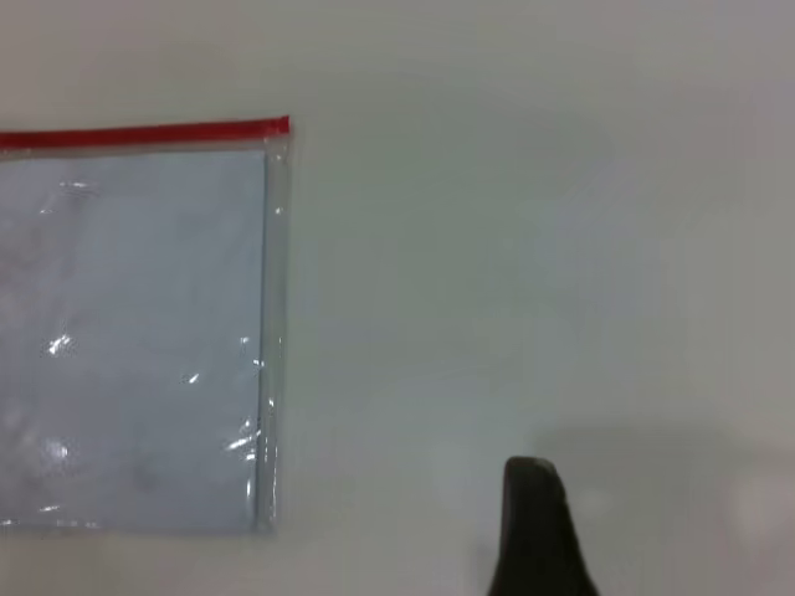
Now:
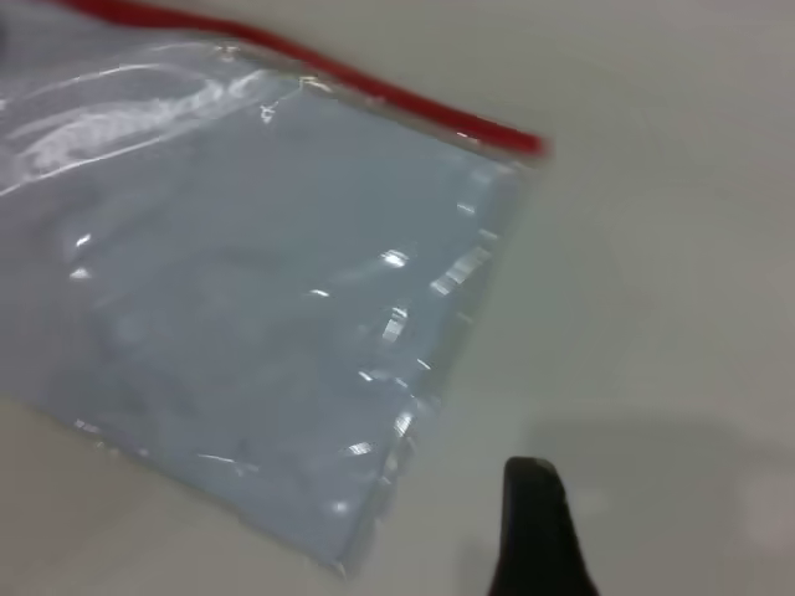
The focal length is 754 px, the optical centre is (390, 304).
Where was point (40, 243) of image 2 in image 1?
out of view
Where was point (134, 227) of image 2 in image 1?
[19, 347]
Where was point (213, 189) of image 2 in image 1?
[80, 291]
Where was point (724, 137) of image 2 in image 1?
[497, 119]
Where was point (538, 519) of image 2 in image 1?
on the gripper
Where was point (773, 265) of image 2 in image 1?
[566, 210]
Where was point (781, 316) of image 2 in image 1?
[585, 249]
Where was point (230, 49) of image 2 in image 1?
[62, 166]
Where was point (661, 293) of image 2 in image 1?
[485, 261]
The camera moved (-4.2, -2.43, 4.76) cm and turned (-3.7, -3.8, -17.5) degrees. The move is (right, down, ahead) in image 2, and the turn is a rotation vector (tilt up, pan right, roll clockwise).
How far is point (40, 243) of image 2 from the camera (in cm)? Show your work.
In image 1: out of view, so can't triangulate
Estimated depth ≈ 41.6 cm
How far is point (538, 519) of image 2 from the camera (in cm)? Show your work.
In image 1: it moves with the camera, so can't triangulate
Estimated depth ≈ 10.3 cm
